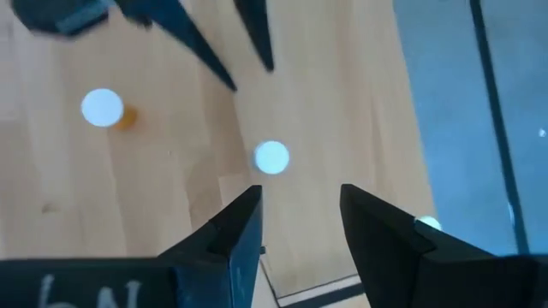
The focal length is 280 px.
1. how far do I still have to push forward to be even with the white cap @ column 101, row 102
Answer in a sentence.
The white cap @ column 101, row 102 is 23.4 centimeters ahead.
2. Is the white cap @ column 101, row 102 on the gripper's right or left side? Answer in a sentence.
It's left for the white cap @ column 101, row 102.
